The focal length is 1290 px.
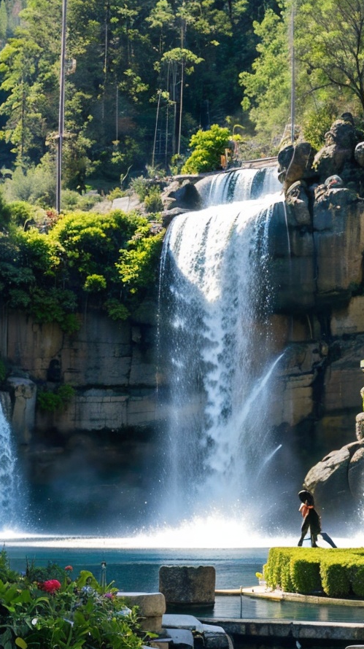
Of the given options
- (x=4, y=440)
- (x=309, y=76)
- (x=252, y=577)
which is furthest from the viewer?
(x=309, y=76)

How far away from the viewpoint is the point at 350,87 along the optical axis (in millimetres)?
44669

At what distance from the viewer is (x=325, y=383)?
3535 centimetres

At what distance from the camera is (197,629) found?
476 inches

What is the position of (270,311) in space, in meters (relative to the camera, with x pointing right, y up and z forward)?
(2.48, 0.36, 36.37)

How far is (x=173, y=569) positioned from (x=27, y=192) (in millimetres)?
41918

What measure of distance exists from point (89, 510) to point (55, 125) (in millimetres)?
29126

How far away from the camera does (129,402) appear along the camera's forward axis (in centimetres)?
3921

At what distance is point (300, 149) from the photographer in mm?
36526

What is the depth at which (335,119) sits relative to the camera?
44.2m

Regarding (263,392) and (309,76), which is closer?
(263,392)

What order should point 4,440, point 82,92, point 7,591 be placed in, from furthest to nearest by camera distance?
point 82,92 → point 4,440 → point 7,591

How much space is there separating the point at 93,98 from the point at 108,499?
28667 millimetres

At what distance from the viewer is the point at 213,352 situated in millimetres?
37329

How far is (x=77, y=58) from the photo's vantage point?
62740 millimetres

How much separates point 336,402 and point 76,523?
8044mm

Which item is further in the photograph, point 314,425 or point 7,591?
point 314,425

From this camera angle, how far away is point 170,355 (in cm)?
3862

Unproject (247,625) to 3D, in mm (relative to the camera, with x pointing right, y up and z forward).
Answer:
(642, -2945, 12610)

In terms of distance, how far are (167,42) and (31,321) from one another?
27.3m

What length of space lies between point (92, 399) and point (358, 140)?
36.6 ft

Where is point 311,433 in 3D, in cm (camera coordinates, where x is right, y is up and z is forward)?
(353, -299, 3536)
